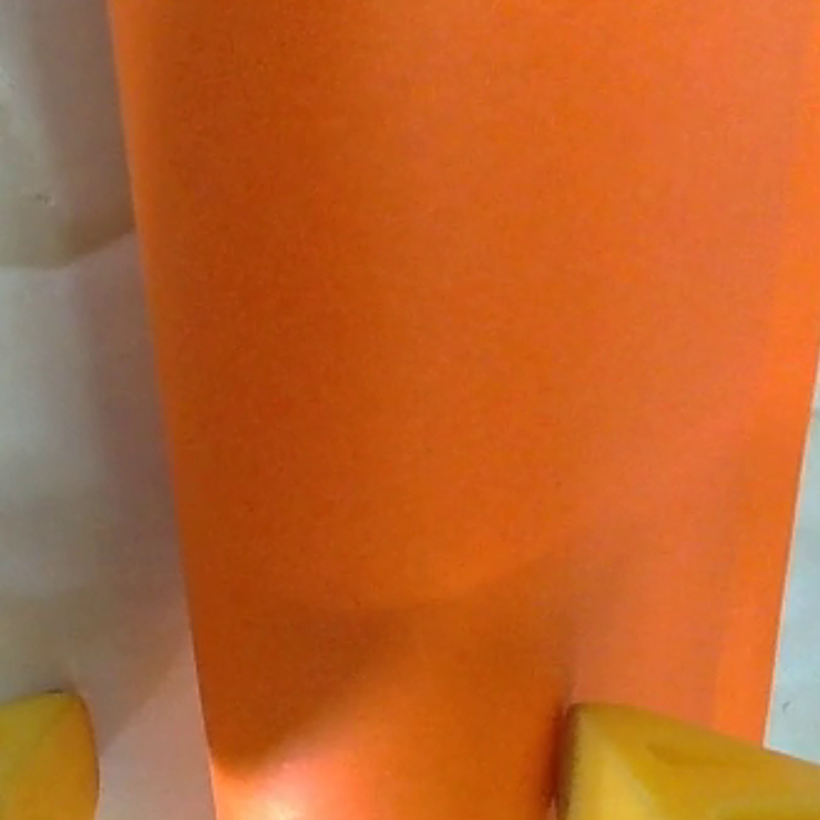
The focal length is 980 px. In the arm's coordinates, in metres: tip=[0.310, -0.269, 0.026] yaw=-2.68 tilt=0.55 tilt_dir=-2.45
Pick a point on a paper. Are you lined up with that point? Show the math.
Paper: at (483, 234)
Going straight down, the gripper lands at: (325, 747)
Gap right in the picture ≈ 0.013 m
Gap up in the picture ≈ 0.048 m
Picture right, in the arm's axes = (cos(yaw), sin(yaw)) = (cos(-2.68), sin(-2.68)) = (-0.895, -0.445)
Picture up, in the arm's axes = (-sin(yaw), cos(yaw)) = (0.445, -0.895)
Move = gap right × picture right + gap up × picture up = 0.013 × (-0.895, -0.445) + 0.048 × (0.445, -0.895) = (0.010, -0.049) m
New position = tip + move = (0.310, -0.269) + (0.010, -0.049) = (0.320, -0.318) m
Length of the move = √(0.010² + (-0.049)²) = 0.050 m
Lined up (within 0.02 m)? 0.050 ≥ 0.02, so no
